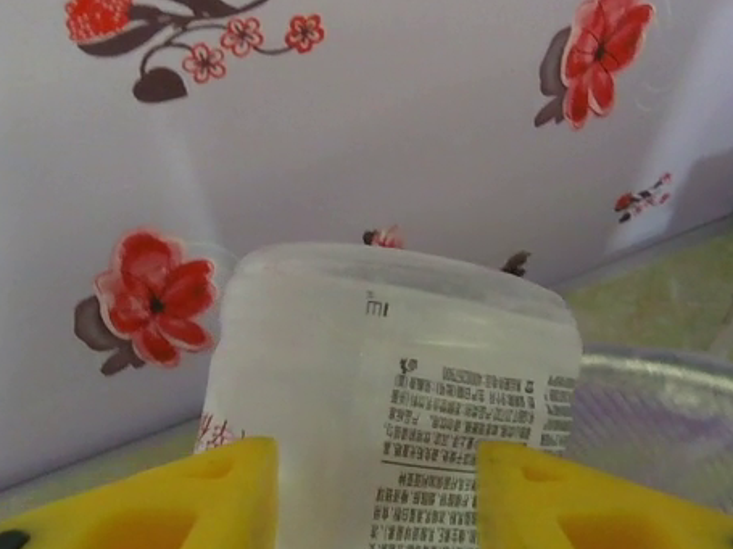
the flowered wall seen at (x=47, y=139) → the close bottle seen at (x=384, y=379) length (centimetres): 26.1
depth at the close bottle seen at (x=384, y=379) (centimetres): 10.4
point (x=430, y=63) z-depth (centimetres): 36.4
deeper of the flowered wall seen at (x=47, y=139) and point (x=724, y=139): point (x=724, y=139)
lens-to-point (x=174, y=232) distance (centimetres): 36.6
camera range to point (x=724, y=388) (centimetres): 16.3
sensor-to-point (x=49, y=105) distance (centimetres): 28.7
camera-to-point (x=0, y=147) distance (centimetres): 29.1
